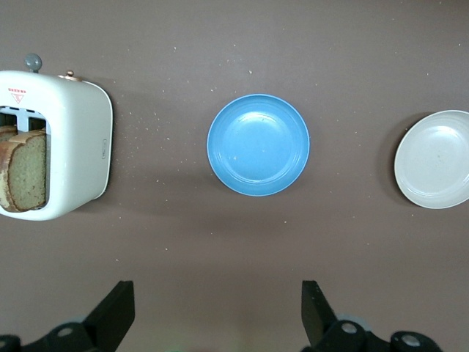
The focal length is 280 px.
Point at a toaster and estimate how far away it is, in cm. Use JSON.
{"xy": [67, 105], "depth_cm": 41.0}
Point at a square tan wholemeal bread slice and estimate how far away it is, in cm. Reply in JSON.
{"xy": [23, 152], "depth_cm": 37.4}
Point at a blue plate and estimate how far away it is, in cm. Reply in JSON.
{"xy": [258, 141], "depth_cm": 56.6}
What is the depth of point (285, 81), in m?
0.547
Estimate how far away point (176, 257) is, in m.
0.628
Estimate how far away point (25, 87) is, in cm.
39.2
